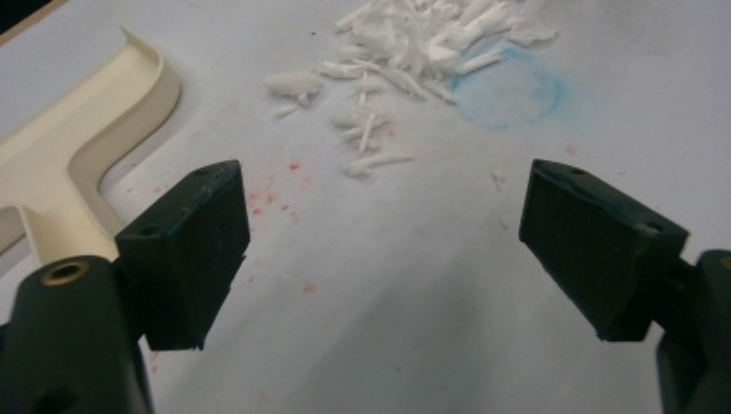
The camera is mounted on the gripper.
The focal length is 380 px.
the spot at pixel x=609, y=351 z distance from camera (inches) = 4
the spot at pixel x=290, y=288 z distance from camera (inches) = 5
the spot at pixel x=459, y=371 z distance from camera (inches) = 4
the spot at pixel x=430, y=357 z distance from camera (inches) = 5
the spot at pixel x=712, y=188 z distance from camera (inches) = 5
the spot at pixel x=350, y=35 z distance from camera (inches) = 8
the spot at pixel x=414, y=94 depth value (inches) = 7
